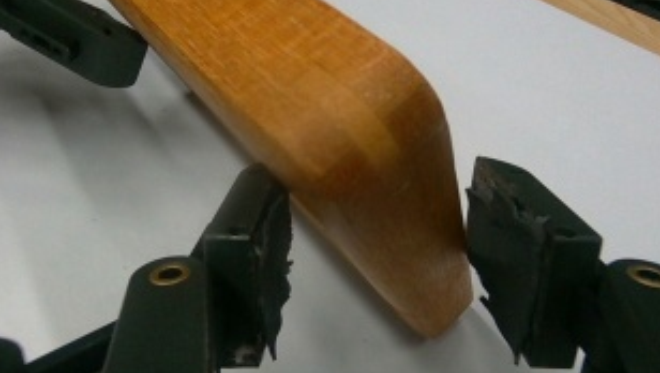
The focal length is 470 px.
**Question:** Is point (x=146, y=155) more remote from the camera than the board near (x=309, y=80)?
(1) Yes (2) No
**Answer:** 1

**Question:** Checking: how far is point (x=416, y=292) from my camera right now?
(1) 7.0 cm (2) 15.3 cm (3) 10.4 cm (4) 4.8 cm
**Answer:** 3

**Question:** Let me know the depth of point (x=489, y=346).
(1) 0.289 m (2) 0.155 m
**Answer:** 2

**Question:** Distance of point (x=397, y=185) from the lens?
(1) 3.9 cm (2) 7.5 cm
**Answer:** 2

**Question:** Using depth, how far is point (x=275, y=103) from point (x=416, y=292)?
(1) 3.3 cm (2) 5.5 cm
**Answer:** 2

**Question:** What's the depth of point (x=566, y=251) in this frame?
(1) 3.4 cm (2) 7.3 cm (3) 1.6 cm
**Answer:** 2

